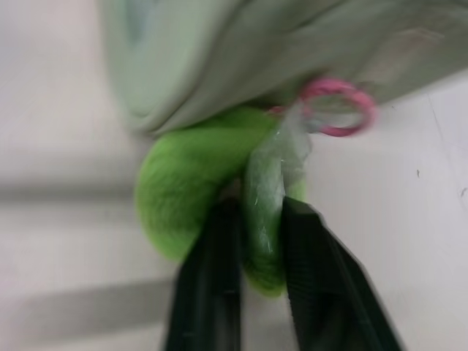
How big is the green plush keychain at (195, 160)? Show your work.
Real size ≈ 4.7 cm
Endpoints: (147, 234), (229, 111)
Size in pixels = √((229 - 147)² + (234 - 111)²) = 148 px
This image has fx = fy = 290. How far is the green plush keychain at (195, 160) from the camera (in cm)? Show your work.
Depth = focal length × real size / size in pixels = 290 × 4.7 / 148 = 9.2 cm
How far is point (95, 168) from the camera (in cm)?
9.2
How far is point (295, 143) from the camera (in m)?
0.09
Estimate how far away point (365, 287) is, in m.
0.07
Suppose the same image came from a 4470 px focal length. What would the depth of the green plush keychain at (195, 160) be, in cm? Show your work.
Depth = focal length × real size / size in pixels = 4470 × 4.7 / 148 = 142.0 cm
